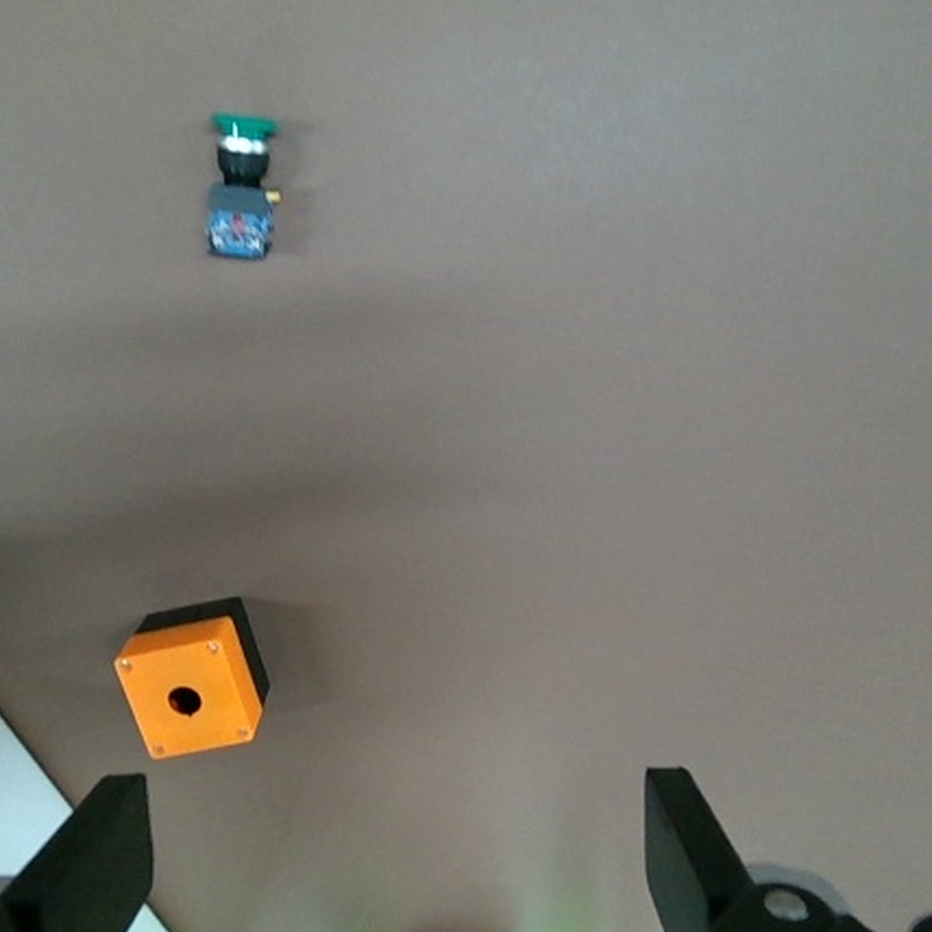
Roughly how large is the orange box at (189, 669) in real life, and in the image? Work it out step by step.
Real size: about 9.9 cm
Edges: (170, 611), (216, 747)
Apparent size = sqrt((216 - 170)^2 + (747 - 611)^2) = 144 px
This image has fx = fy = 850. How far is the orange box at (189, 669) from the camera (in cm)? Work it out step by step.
Distance = focal length * real size / apparent size = 850 * 9.9 / 144 = 58.4 cm
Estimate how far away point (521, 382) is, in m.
0.551
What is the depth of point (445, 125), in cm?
50.0
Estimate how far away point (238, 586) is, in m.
0.592
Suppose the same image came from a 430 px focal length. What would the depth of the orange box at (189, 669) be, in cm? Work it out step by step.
Distance = focal length * real size / apparent size = 430 * 9.9 / 144 = 29.6 cm
